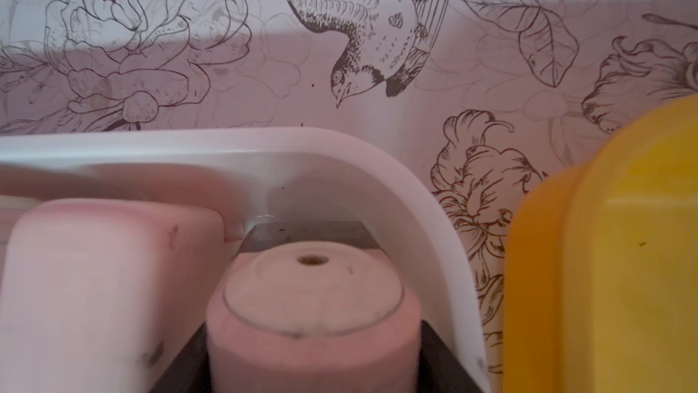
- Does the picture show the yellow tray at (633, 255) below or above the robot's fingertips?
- In the picture, the yellow tray at (633, 255) is above the robot's fingertips.
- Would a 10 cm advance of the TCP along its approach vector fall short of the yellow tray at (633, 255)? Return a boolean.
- false
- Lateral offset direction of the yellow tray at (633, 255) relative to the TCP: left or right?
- Relative to my fingers, the yellow tray at (633, 255) is on my right.
